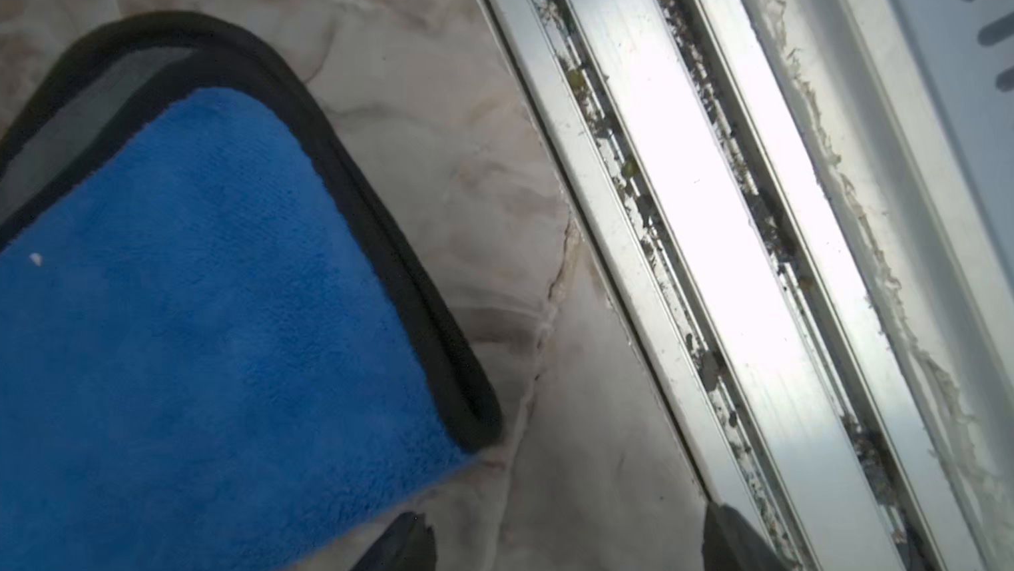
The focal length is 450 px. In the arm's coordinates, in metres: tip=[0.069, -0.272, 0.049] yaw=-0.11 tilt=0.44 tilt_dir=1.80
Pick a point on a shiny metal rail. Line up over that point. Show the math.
Shiny metal rail: pixel (698, 207)
Where the gripper would land: (590, 450)
Gap right in the picture ≈ 0.030 m
Gap up in the picture ≈ 0.066 m
Picture right, in the arm's axes = (cos(yaw), sin(yaw)) = (cos(-0.11), sin(-0.11)) = (0.994, -0.110)
Picture up, in the arm's axes = (-sin(yaw), cos(yaw)) = (0.110, 0.994)
Move = gap right × picture right + gap up × picture up = 0.030 × (0.994, -0.110) + 0.066 × (0.110, 0.994) = (0.037, 0.062) m
Target = tip + move = (0.069, -0.272) + (0.037, 0.062) = (0.106, -0.210) m
Distance to move = √(0.037² + 0.062²) = 0.072 m
Lined up before moving (within 0.02 m)? 0.072 ≥ 0.02, so no
